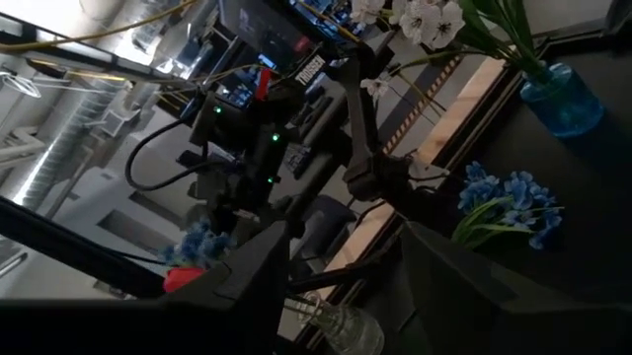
> Robot, how far are your fingertips from the vase at [556, 94]? Measure in millimeters. Number only.
428
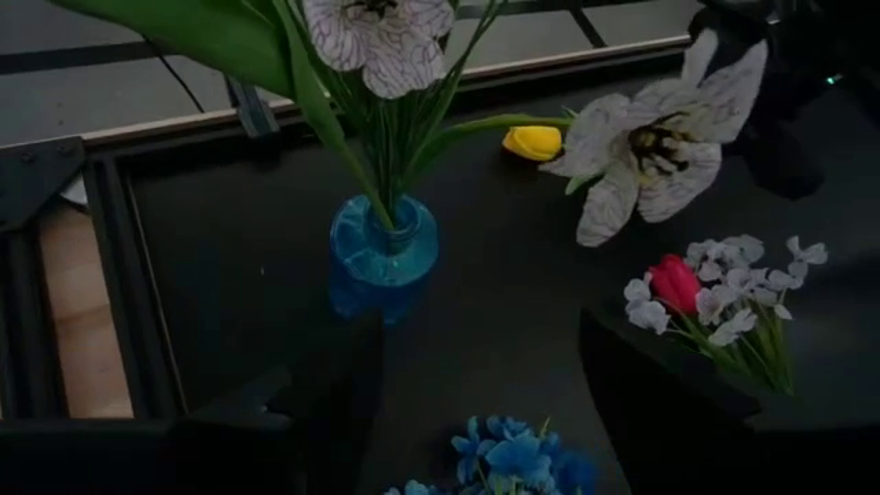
> Robot, how far are your fingertips from the vase? Measure in millimeters. Number only.
135
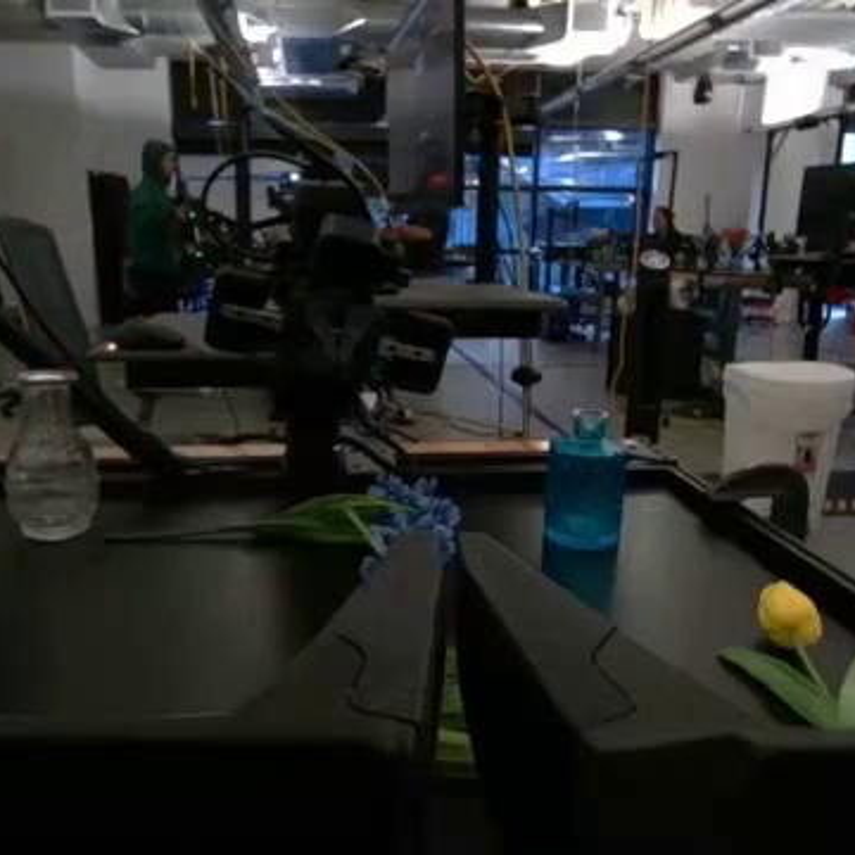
> Robot, how far are your fingertips from the broad leaf at [794, 689]? Measure in millimeters. Number only.
398
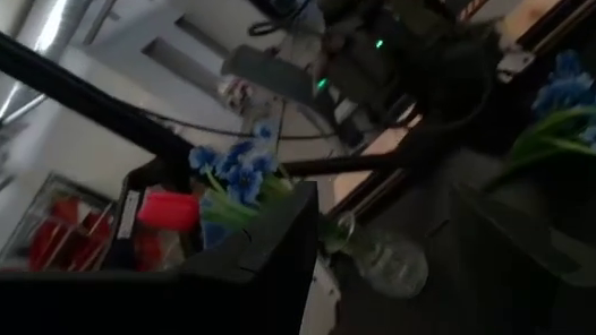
> Robot, how far are your fingertips from the vase at [388, 256]? Measure in millimeters. Number only.
347
